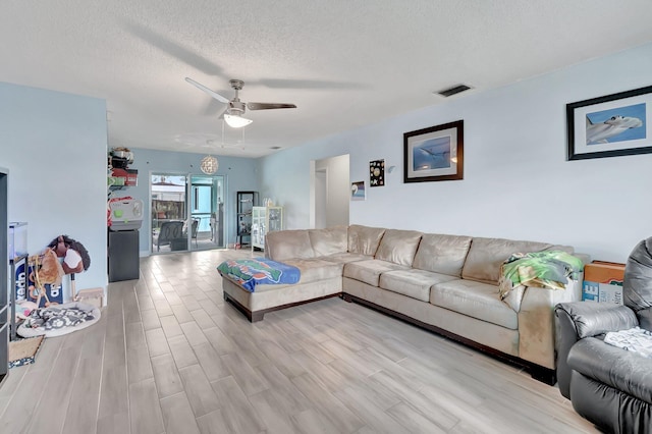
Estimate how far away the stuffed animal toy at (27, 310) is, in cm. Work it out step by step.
Endpoints: (15, 307), (38, 307)
Real size ~ 23.5 cm
Size in the image = 38 - 15 = 23 px
Focal length ~ 300 px
Distance from the camera = focal length * real size / size in the image = 300 * 23.5 / 23 = 306.5 cm
